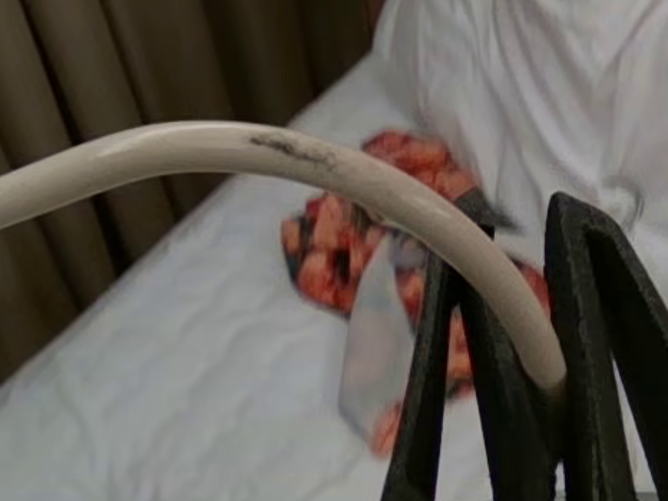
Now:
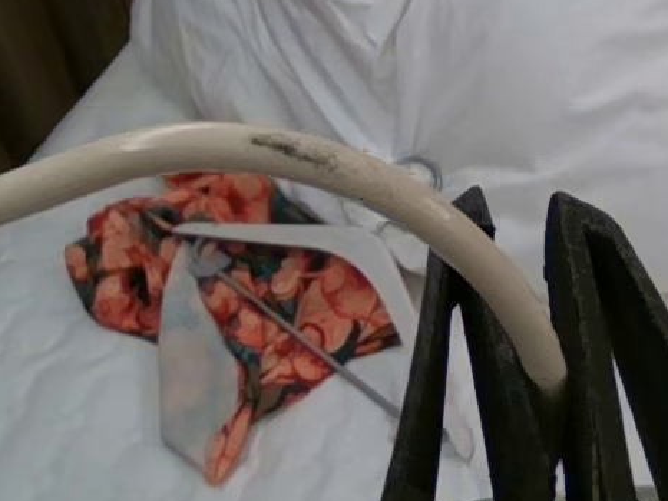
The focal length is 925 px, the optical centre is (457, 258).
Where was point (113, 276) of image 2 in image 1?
[321, 253]
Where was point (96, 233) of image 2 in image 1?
[312, 213]
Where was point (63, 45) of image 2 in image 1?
[308, 56]
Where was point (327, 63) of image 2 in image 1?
[549, 81]
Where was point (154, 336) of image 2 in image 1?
[347, 312]
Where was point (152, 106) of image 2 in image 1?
[381, 112]
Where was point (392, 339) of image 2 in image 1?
hidden
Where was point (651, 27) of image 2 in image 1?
out of view
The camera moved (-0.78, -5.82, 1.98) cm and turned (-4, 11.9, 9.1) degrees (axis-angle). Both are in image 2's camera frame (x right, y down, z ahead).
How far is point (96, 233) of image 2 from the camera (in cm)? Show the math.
In image 1: (312, 213)
Lens distortion: small
With the camera's turn undone = (312, 213) rotated by (4, -11.9, -9.1) degrees = (94, 184)
Parallax in y = 184 - 233 = -49 px
Pixels from centre = 184 - 258 = -74 px
Depth = (focal length × move down - pixels from centre × move ahead) / parallax = (925 × (-5.82) - (-74) × 1.98) / (-49) = (-5383.5 - (-146.52)) / (-49) = -5236.98 / (-49) = 106.9 cm
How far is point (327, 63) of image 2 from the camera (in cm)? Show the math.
In image 1: (549, 81)
Lens distortion: small
With the camera's turn undone = (549, 81) rotated by (4, -11.9, -9.1) degrees = (322, 15)
Parallax in y = 15 - 63 = -48 px
Pixels from centre = 15 - 258 = -243 px
Depth = (focal length × move down - pixels from centre × move ahead) / parallax = (925 × (-5.82) - (-243) × 1.98) / (-48) = (-5383.5 - (-481.14)) / (-48) = -4902.36 / (-48) = 102.1 cm
